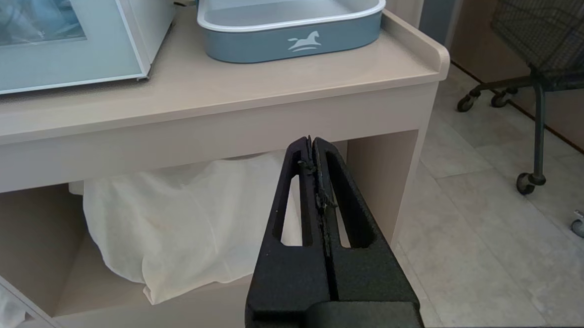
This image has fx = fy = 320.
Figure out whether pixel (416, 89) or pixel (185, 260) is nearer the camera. pixel (416, 89)
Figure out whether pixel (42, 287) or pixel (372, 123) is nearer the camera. pixel (372, 123)
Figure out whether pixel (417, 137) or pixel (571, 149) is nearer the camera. pixel (417, 137)
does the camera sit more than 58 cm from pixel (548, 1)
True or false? true
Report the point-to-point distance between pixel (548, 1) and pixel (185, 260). 181.4 cm
